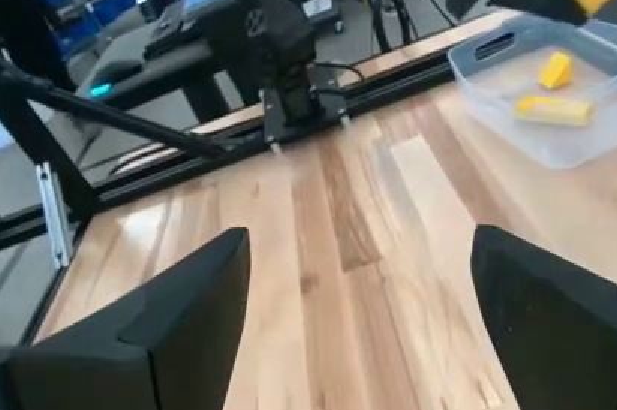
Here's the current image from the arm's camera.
[INFO] the yellow block seen at <544, 109> approach-axis distance ahead of gripper (inches): 14
[INFO] L/R of the yellow block seen at <544, 109> w.r.t. gripper: right
